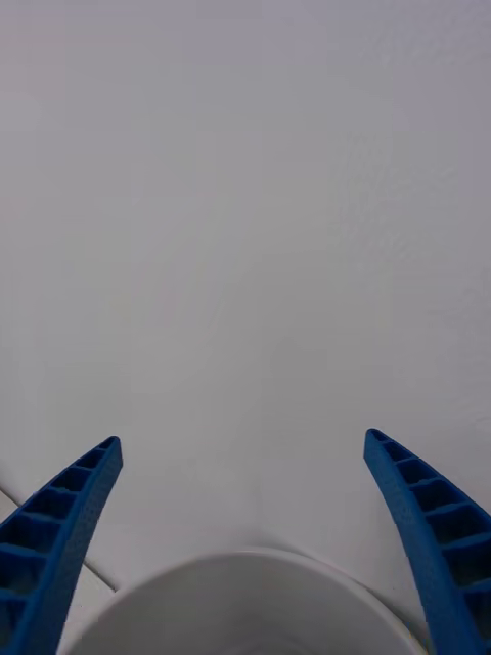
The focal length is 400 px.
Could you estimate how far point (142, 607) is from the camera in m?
0.248

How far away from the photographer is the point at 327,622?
0.243 m

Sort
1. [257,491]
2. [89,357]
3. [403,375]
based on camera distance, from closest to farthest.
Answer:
[403,375] → [257,491] → [89,357]

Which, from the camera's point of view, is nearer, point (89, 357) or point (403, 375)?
point (403, 375)

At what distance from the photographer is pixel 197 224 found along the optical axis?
0.216m

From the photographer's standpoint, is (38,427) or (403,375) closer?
(403,375)

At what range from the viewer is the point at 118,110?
0.224 meters

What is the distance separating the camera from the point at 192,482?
0.979ft

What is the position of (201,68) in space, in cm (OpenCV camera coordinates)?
(-1.9, -12.2, 18.5)

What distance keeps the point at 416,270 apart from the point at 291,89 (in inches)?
3.56

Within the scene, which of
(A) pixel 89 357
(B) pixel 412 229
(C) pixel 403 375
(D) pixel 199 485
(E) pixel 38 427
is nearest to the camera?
(B) pixel 412 229

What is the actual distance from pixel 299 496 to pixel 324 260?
0.466 ft

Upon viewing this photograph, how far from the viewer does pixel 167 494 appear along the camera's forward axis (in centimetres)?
32.8

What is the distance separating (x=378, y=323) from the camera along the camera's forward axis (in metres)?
0.173

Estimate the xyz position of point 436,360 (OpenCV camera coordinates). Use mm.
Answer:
(80, 12, 163)

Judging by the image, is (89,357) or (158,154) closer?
(158,154)

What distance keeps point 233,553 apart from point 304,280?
0.186m

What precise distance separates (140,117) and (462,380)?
20.5cm

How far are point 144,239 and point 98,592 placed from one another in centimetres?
44.4

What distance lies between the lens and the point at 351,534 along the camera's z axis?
223mm

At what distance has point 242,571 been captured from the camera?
0.261 meters

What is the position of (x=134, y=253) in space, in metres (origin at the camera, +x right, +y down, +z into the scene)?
(-0.067, -0.049, 0.254)

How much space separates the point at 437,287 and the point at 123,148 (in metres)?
0.185
